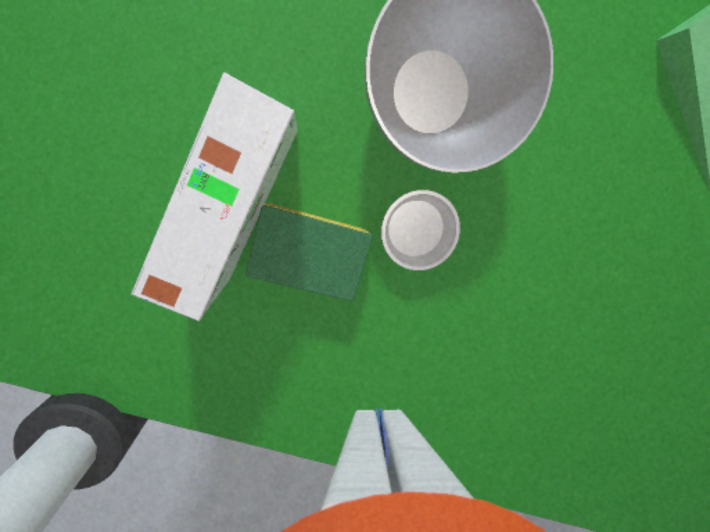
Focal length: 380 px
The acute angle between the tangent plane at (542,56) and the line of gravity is 5°.
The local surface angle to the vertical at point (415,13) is 29°.
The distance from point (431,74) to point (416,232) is 0.135 metres.
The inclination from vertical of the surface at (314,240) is 90°.
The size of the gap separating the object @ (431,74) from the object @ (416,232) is 0.026 metres.
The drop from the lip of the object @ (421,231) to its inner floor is 0.016 metres.
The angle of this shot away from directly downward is 15°.
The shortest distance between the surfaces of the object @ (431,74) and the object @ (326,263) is 0.068 metres.
